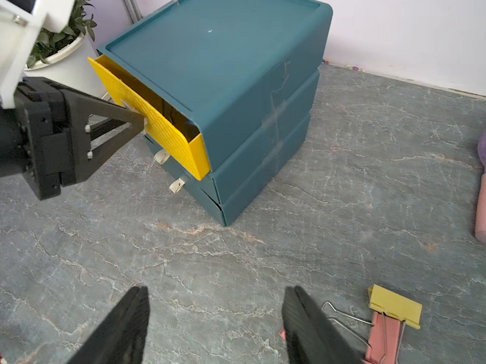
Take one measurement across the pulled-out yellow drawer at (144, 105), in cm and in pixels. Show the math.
Physical span ~ 17.2 cm
Endpoints: (95, 59), (209, 167)
Span in pixels = sqrt((209 - 95)**2 + (167 - 59)**2) = 157 px
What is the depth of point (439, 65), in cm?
46.5
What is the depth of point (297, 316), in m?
0.079
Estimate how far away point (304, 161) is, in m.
0.432
